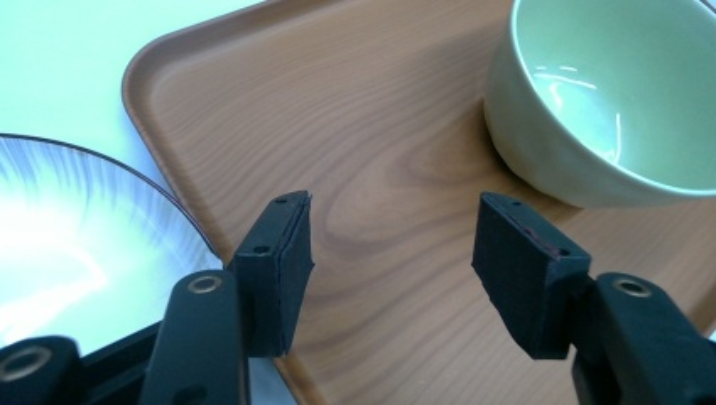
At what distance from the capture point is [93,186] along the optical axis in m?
0.14

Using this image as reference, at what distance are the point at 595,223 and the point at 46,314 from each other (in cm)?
25.5

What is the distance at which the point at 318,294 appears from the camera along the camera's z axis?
0.16 metres

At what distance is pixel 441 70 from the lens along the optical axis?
0.709 ft

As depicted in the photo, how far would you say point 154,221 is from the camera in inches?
5.58

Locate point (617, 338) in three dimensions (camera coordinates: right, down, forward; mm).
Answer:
(41, 22, 58)

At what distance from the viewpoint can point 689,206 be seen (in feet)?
0.71

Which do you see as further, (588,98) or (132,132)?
(588,98)

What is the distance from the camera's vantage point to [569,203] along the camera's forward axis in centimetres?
18.1

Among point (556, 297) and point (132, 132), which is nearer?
point (556, 297)

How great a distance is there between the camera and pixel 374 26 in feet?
0.72

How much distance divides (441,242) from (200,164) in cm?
11.9

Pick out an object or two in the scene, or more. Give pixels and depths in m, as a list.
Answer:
- bowl (608, 102): 0.211 m

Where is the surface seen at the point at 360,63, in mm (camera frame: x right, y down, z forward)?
(1, -79, 207)

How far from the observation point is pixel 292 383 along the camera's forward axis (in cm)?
14.0

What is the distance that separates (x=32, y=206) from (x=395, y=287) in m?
0.15

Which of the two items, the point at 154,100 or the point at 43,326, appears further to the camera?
the point at 154,100

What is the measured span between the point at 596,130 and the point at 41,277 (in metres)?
0.28
